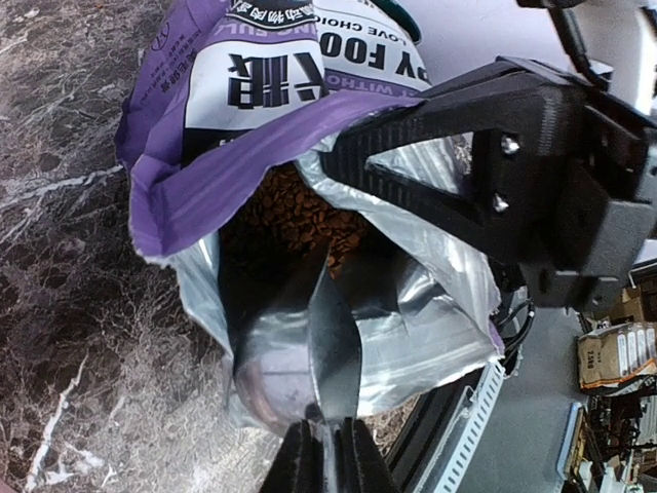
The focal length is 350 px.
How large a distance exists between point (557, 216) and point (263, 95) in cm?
12.0

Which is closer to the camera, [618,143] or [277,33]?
[618,143]

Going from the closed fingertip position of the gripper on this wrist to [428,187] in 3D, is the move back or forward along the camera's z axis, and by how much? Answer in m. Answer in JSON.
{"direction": "forward", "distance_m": 0.032}

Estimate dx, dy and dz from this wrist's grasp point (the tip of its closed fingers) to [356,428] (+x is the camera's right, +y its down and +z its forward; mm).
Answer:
(7, -8, -10)

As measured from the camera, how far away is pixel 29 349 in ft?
0.531

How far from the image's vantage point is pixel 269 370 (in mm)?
100

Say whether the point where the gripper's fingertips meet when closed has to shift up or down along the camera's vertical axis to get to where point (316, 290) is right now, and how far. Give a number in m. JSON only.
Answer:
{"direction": "up", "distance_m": 0.040}

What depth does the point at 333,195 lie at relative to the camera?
13.5 centimetres

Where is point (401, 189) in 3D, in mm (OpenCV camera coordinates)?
(29, -21, 122)

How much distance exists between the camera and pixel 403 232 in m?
0.152

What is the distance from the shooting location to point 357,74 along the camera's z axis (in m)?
0.173

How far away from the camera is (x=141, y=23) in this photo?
262mm

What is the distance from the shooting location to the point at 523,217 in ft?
0.346

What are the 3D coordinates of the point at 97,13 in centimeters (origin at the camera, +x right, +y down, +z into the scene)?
(-21.2, -22.3, 23.7)

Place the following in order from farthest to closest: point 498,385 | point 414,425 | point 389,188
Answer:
point 498,385, point 414,425, point 389,188

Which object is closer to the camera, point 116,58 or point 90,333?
point 90,333

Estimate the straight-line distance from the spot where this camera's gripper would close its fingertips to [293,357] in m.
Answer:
0.025

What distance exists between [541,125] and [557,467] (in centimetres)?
67.7

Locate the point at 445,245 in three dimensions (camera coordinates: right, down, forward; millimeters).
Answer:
(56, -1, 152)

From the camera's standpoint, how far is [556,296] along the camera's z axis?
0.095m

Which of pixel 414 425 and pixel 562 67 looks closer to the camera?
pixel 414 425

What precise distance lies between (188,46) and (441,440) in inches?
16.05

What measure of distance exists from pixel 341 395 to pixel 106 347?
170mm

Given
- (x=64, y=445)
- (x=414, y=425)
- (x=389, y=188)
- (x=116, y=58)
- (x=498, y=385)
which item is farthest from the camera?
(x=498, y=385)

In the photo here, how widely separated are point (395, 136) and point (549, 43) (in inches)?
20.77

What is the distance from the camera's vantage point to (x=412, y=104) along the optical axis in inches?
4.13

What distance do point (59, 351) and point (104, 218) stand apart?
0.313ft
